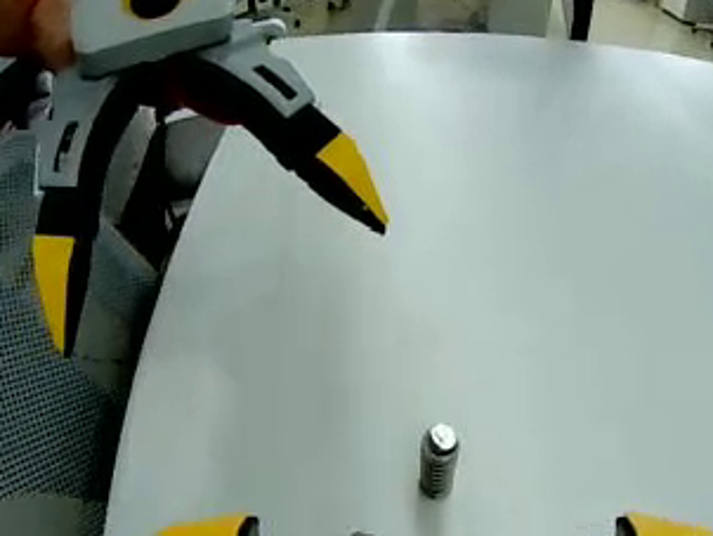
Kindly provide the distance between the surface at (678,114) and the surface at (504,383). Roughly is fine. 18 in
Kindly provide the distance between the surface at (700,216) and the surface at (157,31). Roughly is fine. 17 in
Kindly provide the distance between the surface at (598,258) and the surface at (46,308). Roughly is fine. 14 in
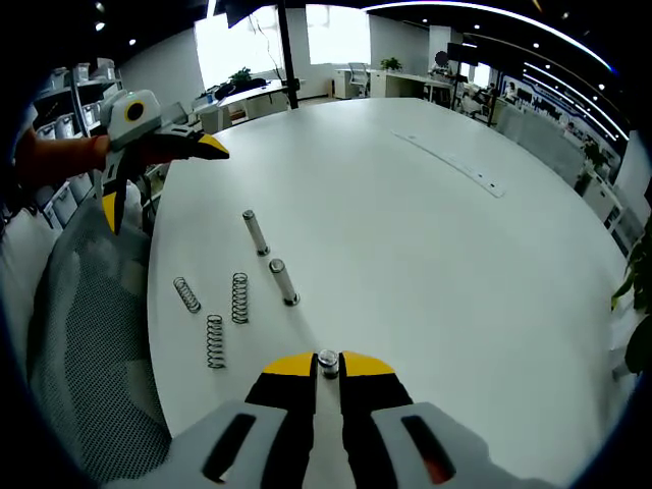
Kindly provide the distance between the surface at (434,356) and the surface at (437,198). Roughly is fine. 9 in
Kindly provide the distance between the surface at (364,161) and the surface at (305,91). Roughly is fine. 191 in
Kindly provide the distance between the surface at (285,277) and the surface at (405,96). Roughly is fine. 170 in
